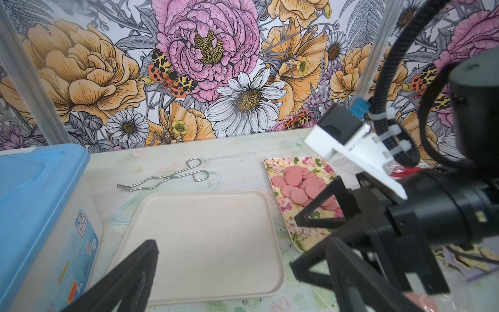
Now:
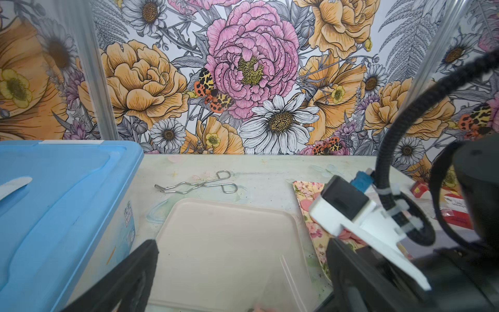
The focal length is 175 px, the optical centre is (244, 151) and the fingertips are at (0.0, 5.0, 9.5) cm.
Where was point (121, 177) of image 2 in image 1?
[60, 186]
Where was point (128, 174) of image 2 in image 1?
[69, 181]
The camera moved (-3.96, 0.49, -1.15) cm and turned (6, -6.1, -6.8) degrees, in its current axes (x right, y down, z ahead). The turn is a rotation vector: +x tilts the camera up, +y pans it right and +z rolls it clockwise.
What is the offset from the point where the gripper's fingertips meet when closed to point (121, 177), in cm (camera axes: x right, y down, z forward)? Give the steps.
Match in image 1: (60, 186)
Lens distortion: small
Without the rotation = (60, 186) rotated by (-6, 6.1, 6.8) degrees = (89, 182)
Parallax in x = 89 - 121 = -32 px
Pixels from centre = 89 - 244 = -155 px
Depth = (focal length * move right - pixels from centre * move ahead) / parallax = (175 * (-3.96) - (-155) * (-1.15)) / (-32) = (-693 - 178.25) / (-32) = -871.25 / (-32) = 27.2 cm
Right of the camera ~ -19.0 cm
Down from the camera ~ 3.9 cm
From the fingertips = (right, down, depth) - fingertips = (-19.0, 3.9, 27.2) - (0.0, 5.0, 9.5) = (-19.0, -1.1, 17.7) cm
Is that point where the fingertips would close? no
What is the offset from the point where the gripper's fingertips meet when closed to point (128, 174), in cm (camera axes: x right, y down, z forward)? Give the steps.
Match in image 1: (69, 181)
Lens distortion: small
Without the rotation = (69, 181) rotated by (-6, 6.1, 6.8) degrees = (97, 178)
Parallax in x = 97 - 128 = -31 px
Pixels from centre = 97 - 244 = -147 px
Depth = (focal length * move right - pixels from centre * move ahead) / parallax = (175 * (-3.96) - (-147) * (-1.15)) / (-31) = (-693 - 169.05) / (-31) = -862.05 / (-31) = 27.8 cm
Right of the camera = (x - centre x) * depth / focal length = (128 - 244) * 27.8 / 175 = -18.4 cm
Down from the camera = (y - centre y) * depth / focal length = (174 - 151) * 27.8 / 175 = 3.7 cm
From the fingertips = (right, down, depth) - fingertips = (-18.4, 3.7, 27.8) - (0.0, 5.0, 9.5) = (-18.4, -1.3, 18.3) cm
Is that point where the fingertips would close? no
